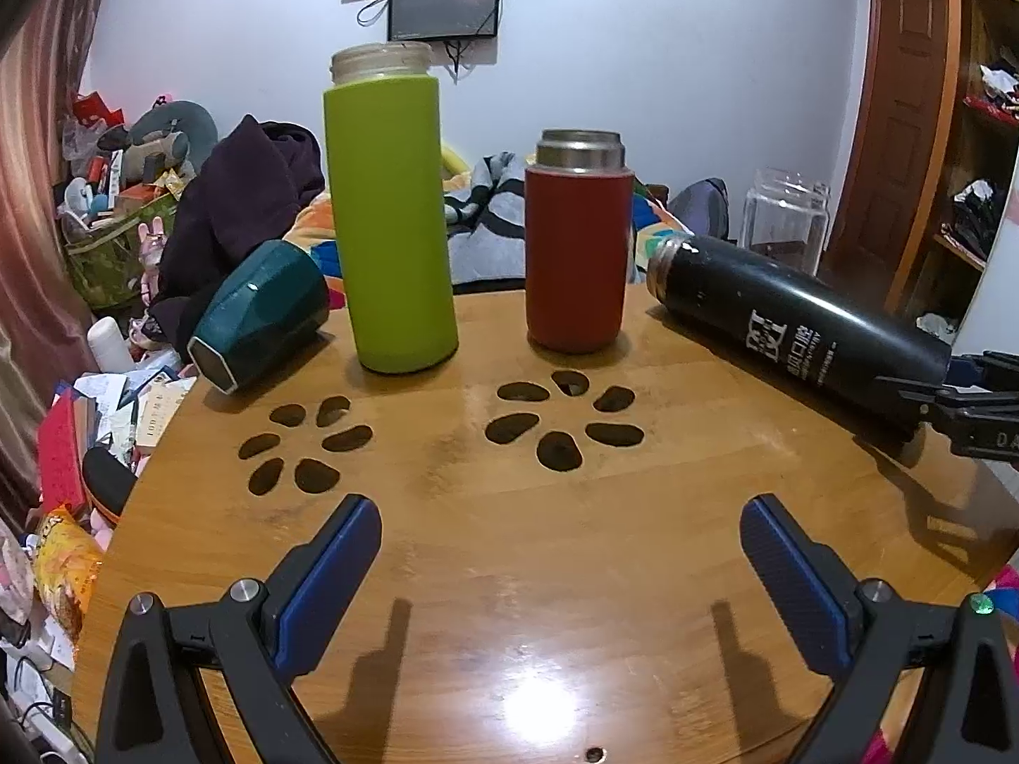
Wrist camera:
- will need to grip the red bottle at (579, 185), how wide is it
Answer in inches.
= 2
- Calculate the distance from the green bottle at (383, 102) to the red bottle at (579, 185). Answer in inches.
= 4
